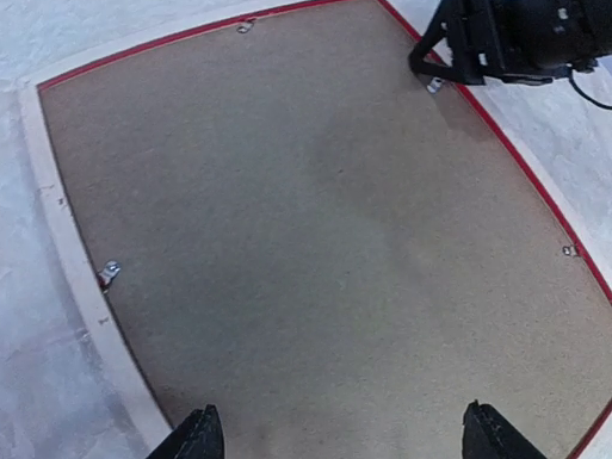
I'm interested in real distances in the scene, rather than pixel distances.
From the point at 103,215 to the point at 155,115 it is 0.078m.
The point at 402,374 lies at roughly 0.225m from the camera.
Of the point at 235,365 and the point at 155,115, nearest the camera position is the point at 235,365.
The camera is separated from the point at 402,197 by 0.271m.
